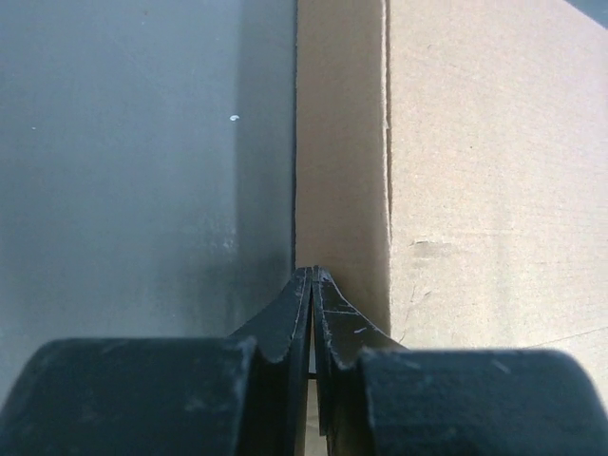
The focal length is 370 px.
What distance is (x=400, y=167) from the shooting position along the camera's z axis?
0.439ft

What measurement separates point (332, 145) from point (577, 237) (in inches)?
6.13

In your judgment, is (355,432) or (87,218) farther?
(87,218)

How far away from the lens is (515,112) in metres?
0.18

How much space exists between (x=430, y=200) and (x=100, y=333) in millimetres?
134

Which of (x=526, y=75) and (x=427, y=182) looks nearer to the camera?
(x=427, y=182)

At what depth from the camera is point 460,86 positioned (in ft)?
0.51

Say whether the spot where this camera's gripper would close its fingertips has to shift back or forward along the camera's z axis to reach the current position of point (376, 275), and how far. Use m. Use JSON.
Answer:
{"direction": "back", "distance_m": 0.019}

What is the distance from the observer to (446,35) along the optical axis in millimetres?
153

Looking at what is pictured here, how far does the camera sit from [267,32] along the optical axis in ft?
0.57

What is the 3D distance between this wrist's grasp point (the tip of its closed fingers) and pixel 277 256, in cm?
3.1

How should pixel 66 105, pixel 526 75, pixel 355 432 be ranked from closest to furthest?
1. pixel 355 432
2. pixel 66 105
3. pixel 526 75

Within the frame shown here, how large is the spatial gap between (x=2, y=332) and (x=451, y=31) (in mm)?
203

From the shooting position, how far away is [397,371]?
32 mm

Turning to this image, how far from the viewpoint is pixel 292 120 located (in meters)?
0.18

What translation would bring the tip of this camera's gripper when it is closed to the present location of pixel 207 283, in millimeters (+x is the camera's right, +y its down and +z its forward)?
(-44, 4, 9)

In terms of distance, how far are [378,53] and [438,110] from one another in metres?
0.03

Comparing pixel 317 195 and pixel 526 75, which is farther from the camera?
pixel 526 75

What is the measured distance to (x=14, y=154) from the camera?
0.12 metres

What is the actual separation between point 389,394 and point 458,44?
167mm

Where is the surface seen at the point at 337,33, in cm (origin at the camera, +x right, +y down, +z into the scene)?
(1.2, -8.0, 15.1)

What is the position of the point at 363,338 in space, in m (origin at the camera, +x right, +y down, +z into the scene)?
(0.012, 0.024, 0.080)

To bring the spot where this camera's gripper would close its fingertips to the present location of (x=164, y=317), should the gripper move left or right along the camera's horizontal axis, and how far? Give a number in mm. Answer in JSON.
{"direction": "left", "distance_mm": 59}

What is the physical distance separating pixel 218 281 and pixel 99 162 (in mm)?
66

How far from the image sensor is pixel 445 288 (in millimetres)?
145

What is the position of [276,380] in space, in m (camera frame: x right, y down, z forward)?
(-0.004, 0.019, 0.047)

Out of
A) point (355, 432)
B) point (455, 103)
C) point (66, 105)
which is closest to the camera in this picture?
point (355, 432)
